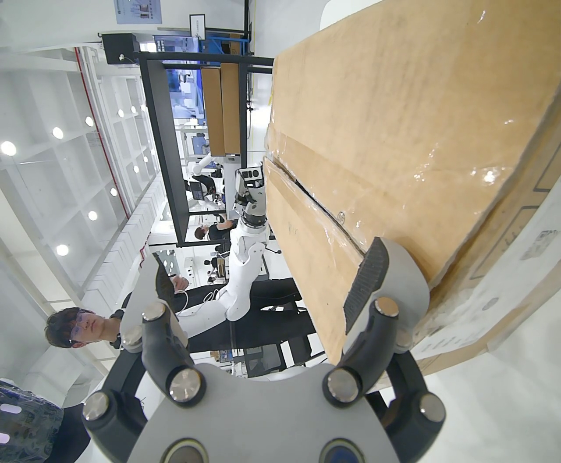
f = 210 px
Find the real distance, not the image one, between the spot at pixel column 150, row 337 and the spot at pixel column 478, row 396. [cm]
Around 32.6 cm.
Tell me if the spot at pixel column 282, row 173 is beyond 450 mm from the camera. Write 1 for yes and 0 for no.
0
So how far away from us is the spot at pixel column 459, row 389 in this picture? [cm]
Around 22.8 cm.
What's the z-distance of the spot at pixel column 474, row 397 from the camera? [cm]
Around 21.0 cm.
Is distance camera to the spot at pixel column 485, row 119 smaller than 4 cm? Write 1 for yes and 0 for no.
0
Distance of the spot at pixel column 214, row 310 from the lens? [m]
Around 0.687 m.
